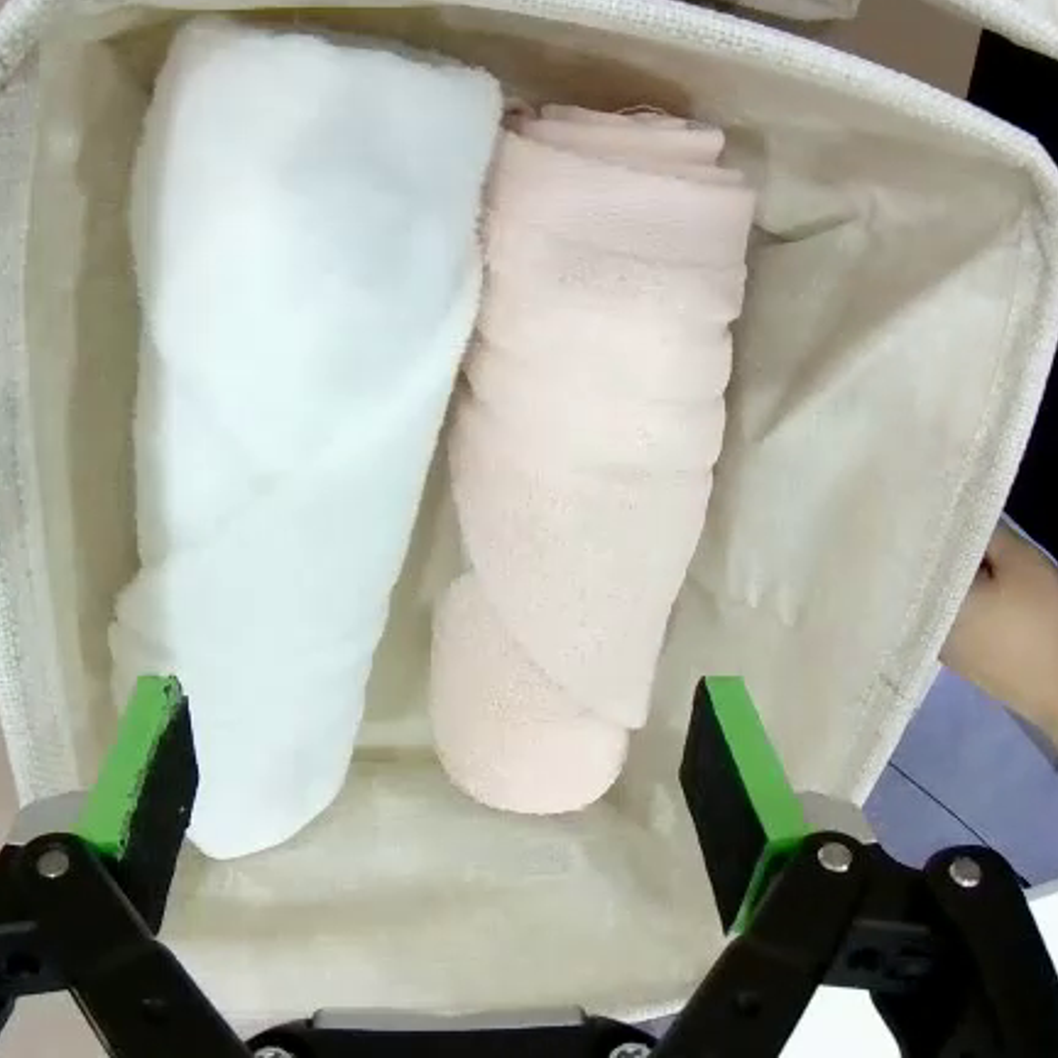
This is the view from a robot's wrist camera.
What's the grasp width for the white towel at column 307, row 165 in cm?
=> 6.9cm
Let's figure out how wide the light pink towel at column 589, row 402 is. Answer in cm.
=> 6.8cm
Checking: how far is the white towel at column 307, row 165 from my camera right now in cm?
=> 15.7cm
